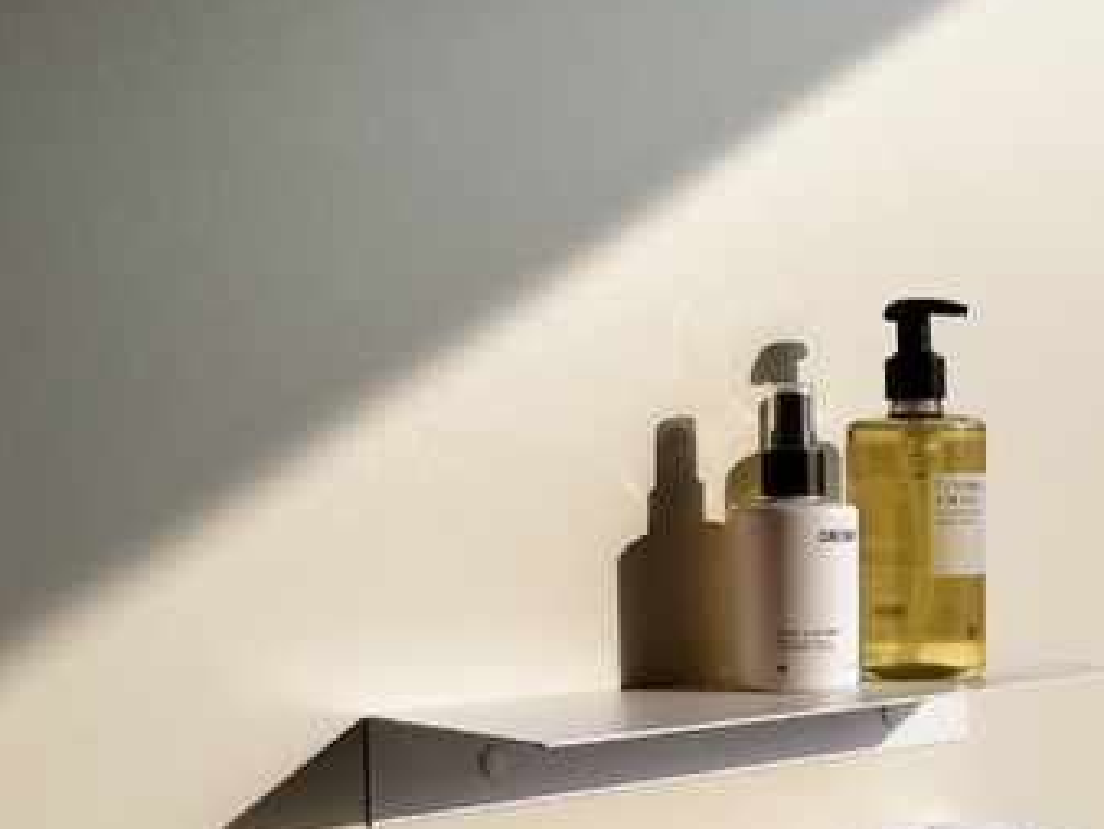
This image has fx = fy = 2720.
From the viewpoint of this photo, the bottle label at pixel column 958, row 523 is 1.41 m away.
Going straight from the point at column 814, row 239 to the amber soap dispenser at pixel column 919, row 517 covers 0.17 m.
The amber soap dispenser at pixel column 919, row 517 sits 1.41 m from the camera.
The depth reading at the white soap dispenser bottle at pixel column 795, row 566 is 1.35 m.
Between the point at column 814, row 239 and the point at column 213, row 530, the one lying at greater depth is the point at column 814, row 239.
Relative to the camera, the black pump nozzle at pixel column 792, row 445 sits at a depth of 1.36 m.
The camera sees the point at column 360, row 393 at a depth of 1.28 m.
